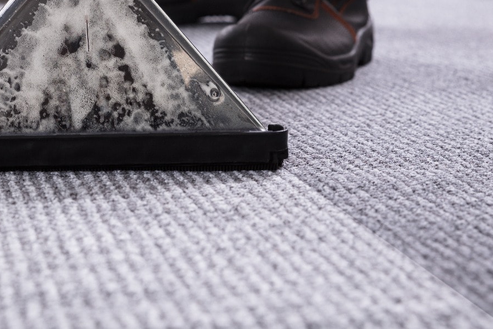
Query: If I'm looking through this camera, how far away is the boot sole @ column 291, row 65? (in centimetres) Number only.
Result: 116.9
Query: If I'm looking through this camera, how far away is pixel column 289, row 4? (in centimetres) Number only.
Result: 122.4
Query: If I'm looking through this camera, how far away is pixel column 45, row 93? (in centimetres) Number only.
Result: 88.8
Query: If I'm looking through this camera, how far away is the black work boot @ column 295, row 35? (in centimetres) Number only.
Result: 117.5
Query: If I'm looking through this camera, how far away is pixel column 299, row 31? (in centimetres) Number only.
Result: 118.4
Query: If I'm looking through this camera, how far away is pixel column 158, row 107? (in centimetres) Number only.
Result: 88.7
